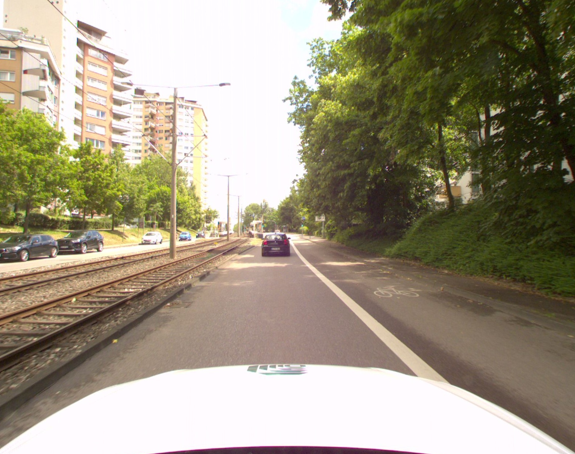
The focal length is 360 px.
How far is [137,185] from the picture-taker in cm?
4463

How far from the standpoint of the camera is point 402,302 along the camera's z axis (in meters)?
7.70

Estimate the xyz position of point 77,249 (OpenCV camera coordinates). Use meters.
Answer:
(-14.18, 1.51, 23.56)

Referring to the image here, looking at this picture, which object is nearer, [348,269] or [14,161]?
[348,269]

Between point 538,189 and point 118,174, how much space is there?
43.9m

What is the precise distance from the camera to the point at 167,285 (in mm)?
10306

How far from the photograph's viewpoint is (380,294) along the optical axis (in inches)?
336

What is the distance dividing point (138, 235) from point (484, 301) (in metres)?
49.5

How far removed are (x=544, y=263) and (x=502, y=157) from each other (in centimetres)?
270

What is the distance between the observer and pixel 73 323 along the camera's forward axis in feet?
20.3

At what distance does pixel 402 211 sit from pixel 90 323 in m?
18.0

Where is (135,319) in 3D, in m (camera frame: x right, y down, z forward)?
(-2.54, 1.52, 5.85)

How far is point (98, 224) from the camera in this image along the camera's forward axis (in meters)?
48.4

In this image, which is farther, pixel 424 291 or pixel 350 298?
pixel 424 291

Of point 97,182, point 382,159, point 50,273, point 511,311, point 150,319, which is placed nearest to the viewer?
point 150,319

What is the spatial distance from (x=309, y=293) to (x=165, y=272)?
7389mm

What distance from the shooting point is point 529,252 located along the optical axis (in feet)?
29.8

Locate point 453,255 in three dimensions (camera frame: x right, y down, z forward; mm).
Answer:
(5570, 963, 12391)

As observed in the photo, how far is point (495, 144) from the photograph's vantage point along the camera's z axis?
341 inches

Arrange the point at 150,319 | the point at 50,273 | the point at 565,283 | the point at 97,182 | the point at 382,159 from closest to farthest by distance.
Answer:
1. the point at 150,319
2. the point at 565,283
3. the point at 50,273
4. the point at 382,159
5. the point at 97,182

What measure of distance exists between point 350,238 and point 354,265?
53.6 feet

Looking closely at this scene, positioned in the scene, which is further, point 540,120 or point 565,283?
point 540,120

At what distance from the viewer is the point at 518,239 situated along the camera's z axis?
9690 millimetres
